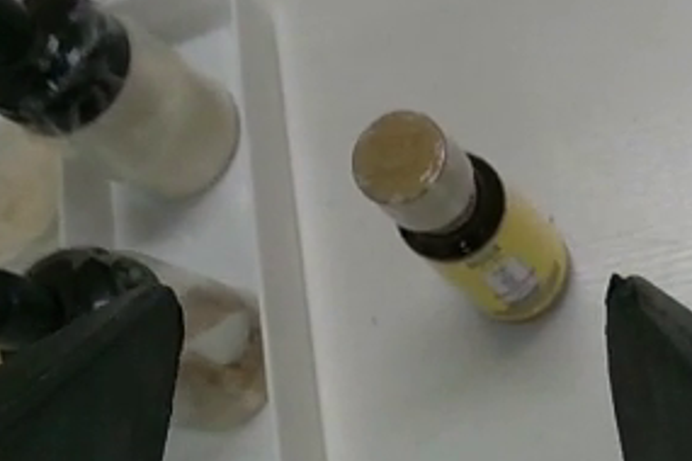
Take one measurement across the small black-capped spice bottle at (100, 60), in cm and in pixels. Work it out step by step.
True size ≈ 5.3 cm
Edge pixels: (58, 135), (125, 19)
Size in pixels = √((125 − 58)² + (135 − 19)²) = 134 px
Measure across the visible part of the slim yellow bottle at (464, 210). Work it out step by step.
True size ≈ 3.5 cm
Edge pixels: (423, 256), (499, 174)
Size in pixels = √((499 − 423)² + (256 − 174)²) = 112 px
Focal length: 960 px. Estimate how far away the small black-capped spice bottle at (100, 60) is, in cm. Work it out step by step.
Distance from the camera = focal length × true size ÷ size in pixels = 960 × 5.3 ÷ 134 = 38.0 cm
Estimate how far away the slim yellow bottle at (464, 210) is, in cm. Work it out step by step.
Distance from the camera = focal length × true size ÷ size in pixels = 960 × 3.5 ÷ 112 = 30.0 cm
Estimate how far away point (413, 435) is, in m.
0.396
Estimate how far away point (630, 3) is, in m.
0.425
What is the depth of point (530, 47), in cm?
43.3
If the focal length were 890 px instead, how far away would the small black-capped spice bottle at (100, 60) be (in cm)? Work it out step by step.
Distance from the camera = focal length × true size ÷ size in pixels = 890 × 5.3 ÷ 134 = 35.2 cm
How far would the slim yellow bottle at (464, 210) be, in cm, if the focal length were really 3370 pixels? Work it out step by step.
Distance from the camera = focal length × true size ÷ size in pixels = 3370 × 3.5 ÷ 112 = 105.3 cm
